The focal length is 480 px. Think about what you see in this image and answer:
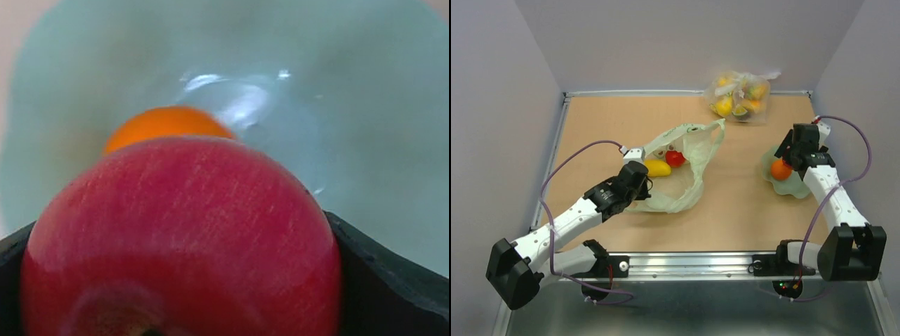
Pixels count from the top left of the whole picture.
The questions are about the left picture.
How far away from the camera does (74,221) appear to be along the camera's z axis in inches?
3.66

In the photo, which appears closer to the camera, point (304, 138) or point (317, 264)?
point (317, 264)

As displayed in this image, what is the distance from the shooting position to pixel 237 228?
0.295 ft

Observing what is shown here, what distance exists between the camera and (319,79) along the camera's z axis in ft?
0.83

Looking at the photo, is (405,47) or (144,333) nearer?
(144,333)

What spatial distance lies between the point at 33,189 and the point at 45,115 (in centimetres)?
3.6

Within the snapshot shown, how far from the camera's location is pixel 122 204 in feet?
0.30

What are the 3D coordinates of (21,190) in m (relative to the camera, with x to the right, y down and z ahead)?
(-0.097, 0.010, 0.226)

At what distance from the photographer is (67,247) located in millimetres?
92

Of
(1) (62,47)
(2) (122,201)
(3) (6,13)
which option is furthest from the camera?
(3) (6,13)

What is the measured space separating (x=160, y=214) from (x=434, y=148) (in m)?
0.20

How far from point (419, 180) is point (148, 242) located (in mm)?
201

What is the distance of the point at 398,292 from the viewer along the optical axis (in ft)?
0.29

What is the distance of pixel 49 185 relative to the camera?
0.761ft

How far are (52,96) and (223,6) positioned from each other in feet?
0.31

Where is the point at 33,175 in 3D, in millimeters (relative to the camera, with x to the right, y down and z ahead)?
(-93, 3, 228)

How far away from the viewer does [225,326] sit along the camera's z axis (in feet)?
0.29

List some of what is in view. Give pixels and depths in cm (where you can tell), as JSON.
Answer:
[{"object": "orange fruit", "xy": [167, 126]}, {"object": "pale green plate", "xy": [382, 78], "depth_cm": 24.3}, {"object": "red apple", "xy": [181, 287], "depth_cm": 8.6}]
